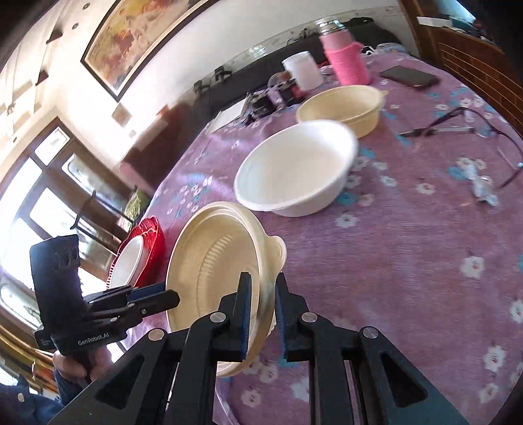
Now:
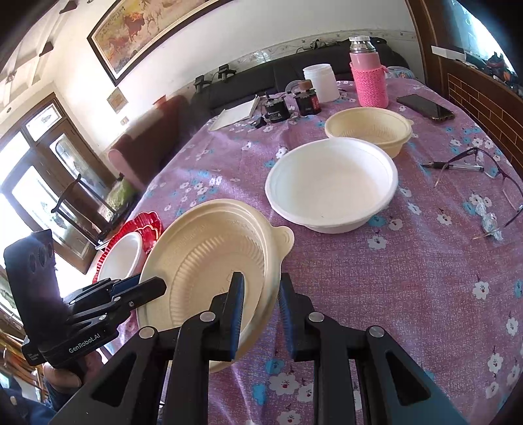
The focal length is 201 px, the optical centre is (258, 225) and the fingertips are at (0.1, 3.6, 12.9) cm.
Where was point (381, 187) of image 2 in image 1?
[340, 161]
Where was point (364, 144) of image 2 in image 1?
[328, 123]
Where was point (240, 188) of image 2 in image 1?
[226, 184]
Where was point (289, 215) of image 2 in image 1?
[257, 205]
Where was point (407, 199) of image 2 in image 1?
[380, 172]
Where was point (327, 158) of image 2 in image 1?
[293, 143]
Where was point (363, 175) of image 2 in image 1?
[325, 153]
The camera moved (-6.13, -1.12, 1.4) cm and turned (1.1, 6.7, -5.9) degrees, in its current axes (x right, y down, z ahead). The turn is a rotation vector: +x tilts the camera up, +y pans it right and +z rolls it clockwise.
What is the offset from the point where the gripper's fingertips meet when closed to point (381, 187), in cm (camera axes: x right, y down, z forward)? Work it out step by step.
In image 1: (340, 161)
Lens distortion: too large to triangulate
Depth ≈ 19.3 cm
Right of the camera ≈ 13.9 cm
Down from the camera ≈ -4.3 cm
From the fingertips = (right, down, depth) − fingertips = (13.9, -4.3, 19.3) − (0.1, 3.6, 12.9) = (13.8, -7.9, 6.4) cm
Would closing now pinch that exact spot? no
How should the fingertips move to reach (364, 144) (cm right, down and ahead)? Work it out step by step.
In image 1: (328, 123)
Lens distortion: too large to triangulate
Depth ≈ 21.3 cm
Right of the camera ≈ 13.4 cm
Down from the camera ≈ -10.2 cm
From the fingertips = (right, down, depth) − fingertips = (13.4, -10.2, 21.3) − (0.1, 3.6, 12.9) = (13.3, -13.8, 8.4) cm
Would closing now pinch that exact spot? no
